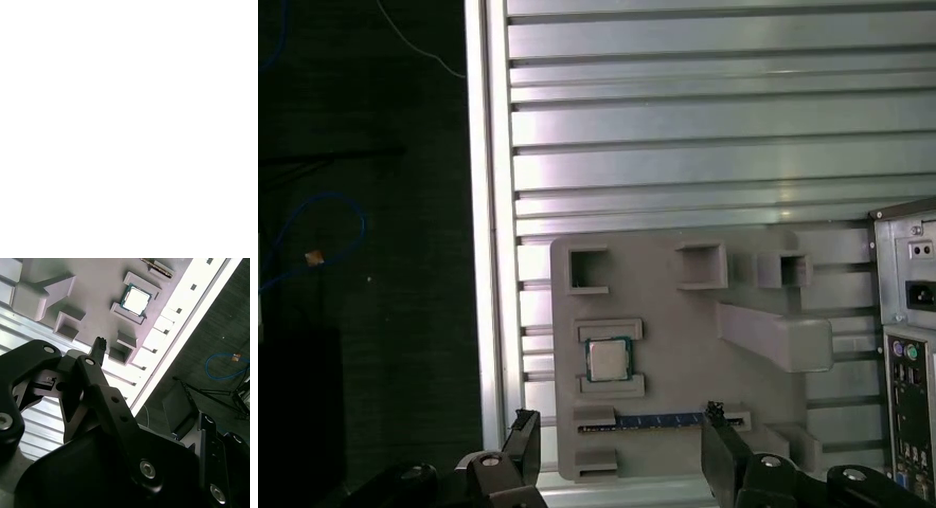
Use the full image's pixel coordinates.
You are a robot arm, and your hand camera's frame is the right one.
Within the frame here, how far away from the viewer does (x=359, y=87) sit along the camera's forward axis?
1219mm

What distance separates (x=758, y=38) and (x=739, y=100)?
61mm

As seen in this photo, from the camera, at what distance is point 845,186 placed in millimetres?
378

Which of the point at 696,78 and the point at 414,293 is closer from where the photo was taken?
the point at 696,78

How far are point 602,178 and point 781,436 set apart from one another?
26.3 centimetres

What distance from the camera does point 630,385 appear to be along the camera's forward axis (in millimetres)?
351

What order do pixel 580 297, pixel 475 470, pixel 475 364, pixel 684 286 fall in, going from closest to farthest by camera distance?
pixel 475 470 < pixel 684 286 < pixel 580 297 < pixel 475 364

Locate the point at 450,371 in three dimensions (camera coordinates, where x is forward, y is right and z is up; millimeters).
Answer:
(1199, -422, -325)

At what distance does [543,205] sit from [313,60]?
4.188ft

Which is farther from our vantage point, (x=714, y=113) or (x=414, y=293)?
(x=414, y=293)

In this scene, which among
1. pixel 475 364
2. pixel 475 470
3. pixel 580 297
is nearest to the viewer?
pixel 475 470

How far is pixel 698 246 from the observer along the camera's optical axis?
1.082ft

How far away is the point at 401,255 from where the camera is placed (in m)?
1.206

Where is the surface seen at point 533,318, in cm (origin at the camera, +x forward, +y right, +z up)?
(36.9, -5.7, -5.3)

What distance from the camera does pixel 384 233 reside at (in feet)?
3.960

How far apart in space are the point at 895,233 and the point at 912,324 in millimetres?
79

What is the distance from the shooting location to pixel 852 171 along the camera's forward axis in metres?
0.378

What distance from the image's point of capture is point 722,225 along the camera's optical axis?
1.230 ft

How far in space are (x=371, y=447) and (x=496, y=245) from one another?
112.4 cm

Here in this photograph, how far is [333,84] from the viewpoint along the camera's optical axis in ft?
3.997

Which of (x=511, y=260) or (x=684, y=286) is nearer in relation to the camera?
(x=684, y=286)

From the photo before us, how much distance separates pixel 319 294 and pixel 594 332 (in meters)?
1.161

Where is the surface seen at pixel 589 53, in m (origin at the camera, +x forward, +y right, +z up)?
(0.376, -0.008, 0.186)
